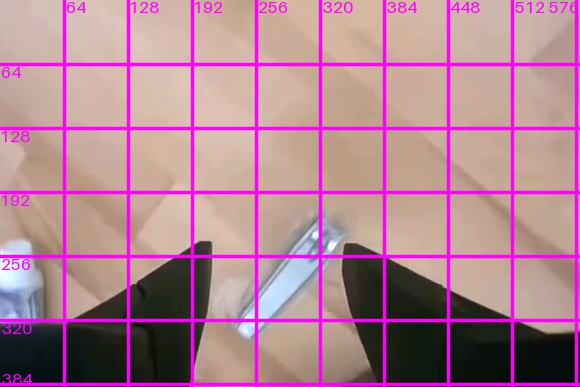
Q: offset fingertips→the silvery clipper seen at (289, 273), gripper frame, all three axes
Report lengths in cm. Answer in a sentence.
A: Using the gripper's own axes, the move from the fingertips to the silvery clipper seen at (289, 273) is 0.8cm to the right, 4.2cm down and 5.4cm forward.
